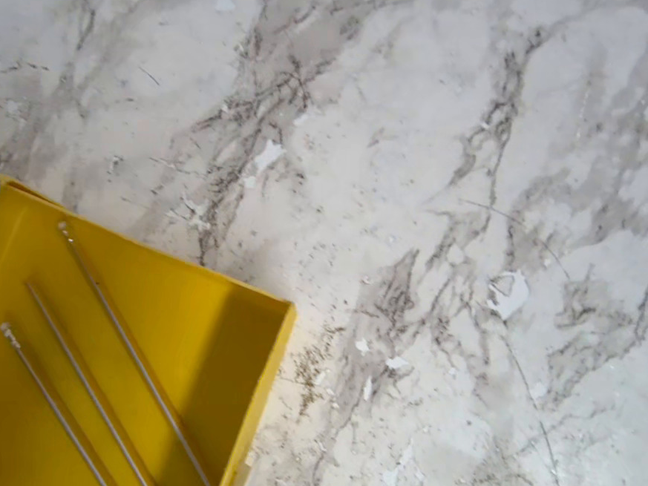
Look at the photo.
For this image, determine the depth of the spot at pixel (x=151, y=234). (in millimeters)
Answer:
Around 302 mm.
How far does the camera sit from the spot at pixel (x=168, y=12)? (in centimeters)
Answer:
32.6 cm, roughly.
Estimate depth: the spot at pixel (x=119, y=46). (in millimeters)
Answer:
Maybe 322 mm.
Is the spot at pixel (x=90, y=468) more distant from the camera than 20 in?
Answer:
No.
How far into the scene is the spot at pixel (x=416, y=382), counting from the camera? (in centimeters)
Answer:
Estimated at 29.2 cm.
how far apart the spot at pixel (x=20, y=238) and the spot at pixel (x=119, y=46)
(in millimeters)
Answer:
It comes to 140 mm.
